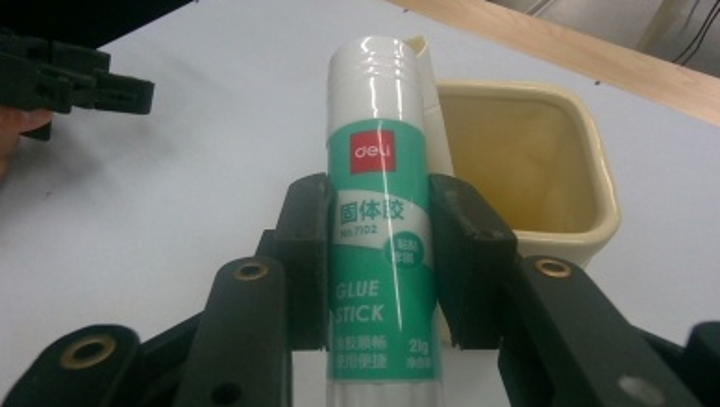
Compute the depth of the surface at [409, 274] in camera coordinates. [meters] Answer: 0.090
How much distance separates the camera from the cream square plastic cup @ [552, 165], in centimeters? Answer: 18.5
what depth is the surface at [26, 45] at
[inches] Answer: 10.8
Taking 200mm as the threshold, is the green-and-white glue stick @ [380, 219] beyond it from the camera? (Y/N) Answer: N.
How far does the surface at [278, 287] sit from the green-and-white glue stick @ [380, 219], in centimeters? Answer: 3.3
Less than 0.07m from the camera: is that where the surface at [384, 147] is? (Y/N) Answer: N.
